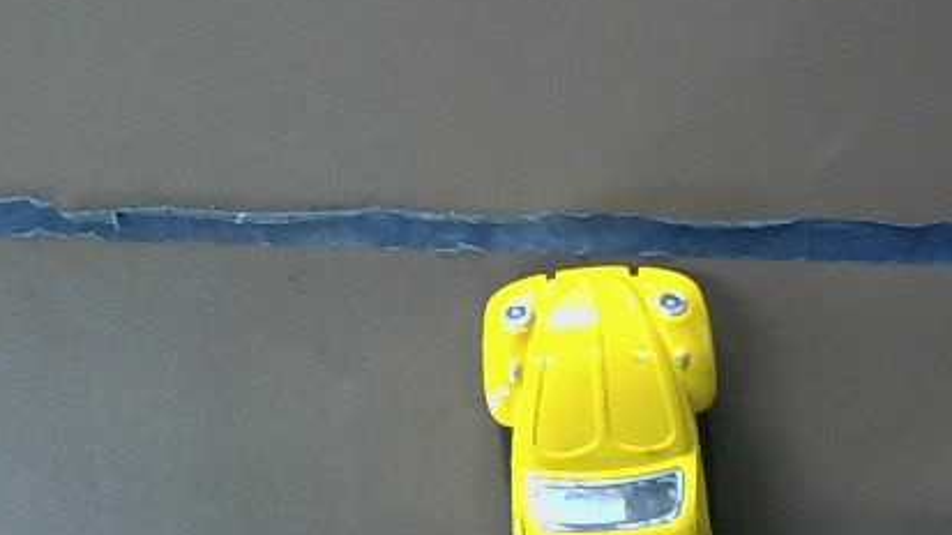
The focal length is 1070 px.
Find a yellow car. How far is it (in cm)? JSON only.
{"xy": [598, 353], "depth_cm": 21.2}
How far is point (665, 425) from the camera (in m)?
0.208
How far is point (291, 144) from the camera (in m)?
0.226
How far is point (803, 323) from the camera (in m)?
0.238
